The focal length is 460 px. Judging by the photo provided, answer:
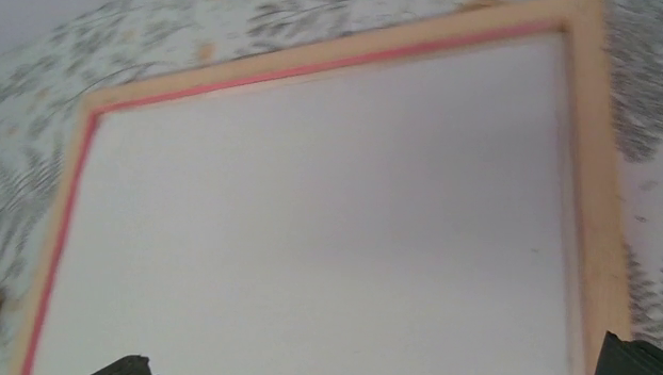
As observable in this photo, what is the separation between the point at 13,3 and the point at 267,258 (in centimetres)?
34.5

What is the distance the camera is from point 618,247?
0.172 metres

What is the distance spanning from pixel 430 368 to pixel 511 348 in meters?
0.036

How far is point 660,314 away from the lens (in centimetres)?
15.9

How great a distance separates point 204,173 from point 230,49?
0.295 feet

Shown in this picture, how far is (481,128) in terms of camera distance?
219 millimetres

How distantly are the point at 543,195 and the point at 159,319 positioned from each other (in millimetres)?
219

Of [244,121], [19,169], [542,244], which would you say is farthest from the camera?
[19,169]

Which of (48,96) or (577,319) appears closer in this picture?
(577,319)

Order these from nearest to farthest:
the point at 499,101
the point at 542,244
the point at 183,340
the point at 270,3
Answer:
the point at 542,244
the point at 499,101
the point at 183,340
the point at 270,3

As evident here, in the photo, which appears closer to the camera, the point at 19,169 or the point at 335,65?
the point at 335,65

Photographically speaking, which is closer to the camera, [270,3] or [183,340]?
[183,340]

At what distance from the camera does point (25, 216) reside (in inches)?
14.31

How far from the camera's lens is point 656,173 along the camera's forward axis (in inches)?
6.97

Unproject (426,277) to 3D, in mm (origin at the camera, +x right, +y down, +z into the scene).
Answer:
(44, 41, 206)

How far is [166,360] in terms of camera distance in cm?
25.6

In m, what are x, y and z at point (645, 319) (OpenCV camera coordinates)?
(0.120, 0.050, 0.161)

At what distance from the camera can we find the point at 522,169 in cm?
20.3

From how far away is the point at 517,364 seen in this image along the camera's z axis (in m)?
0.176

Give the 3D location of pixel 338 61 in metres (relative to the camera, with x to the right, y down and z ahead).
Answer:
(0.005, -0.073, 0.272)

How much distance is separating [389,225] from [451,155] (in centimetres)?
4.6

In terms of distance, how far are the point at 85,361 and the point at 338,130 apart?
0.684 feet

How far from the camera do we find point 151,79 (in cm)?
32.6
